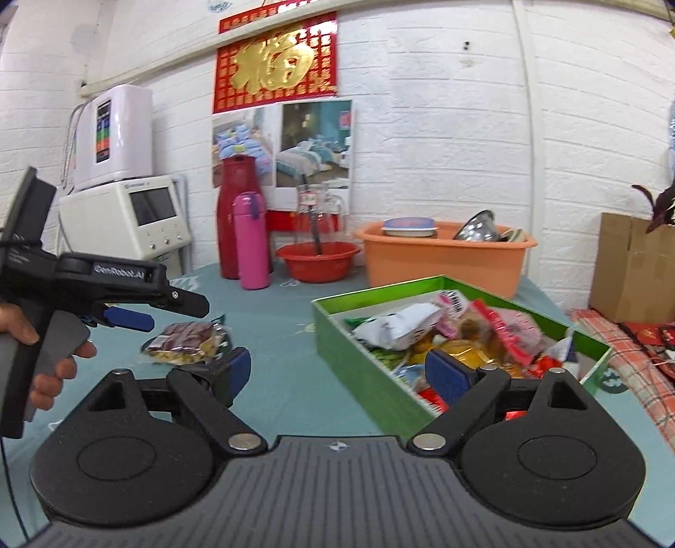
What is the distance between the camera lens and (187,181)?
835 mm

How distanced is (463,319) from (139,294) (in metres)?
0.287

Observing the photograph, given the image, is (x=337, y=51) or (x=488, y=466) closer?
(x=488, y=466)

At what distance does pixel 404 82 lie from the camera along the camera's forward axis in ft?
2.078

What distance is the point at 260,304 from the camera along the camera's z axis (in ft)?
1.820

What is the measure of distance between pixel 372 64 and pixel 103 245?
850 millimetres

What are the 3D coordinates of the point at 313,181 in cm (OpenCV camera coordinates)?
(-6.3, -22.3, 73.0)

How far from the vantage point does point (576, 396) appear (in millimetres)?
65

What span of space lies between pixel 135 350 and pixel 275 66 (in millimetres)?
732

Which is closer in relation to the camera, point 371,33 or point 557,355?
point 557,355

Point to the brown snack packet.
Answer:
(182, 337)

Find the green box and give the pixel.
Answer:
(359, 363)

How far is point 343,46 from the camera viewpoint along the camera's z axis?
634mm

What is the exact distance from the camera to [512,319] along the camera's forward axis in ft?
0.833

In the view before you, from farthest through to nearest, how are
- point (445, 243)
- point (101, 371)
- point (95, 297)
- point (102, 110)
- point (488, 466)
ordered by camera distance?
point (102, 110)
point (445, 243)
point (101, 371)
point (95, 297)
point (488, 466)

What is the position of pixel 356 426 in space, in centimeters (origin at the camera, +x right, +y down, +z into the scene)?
(1.5, 13.7, 25.7)

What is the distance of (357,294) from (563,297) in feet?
2.073

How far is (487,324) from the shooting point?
249mm

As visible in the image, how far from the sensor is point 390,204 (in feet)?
2.386
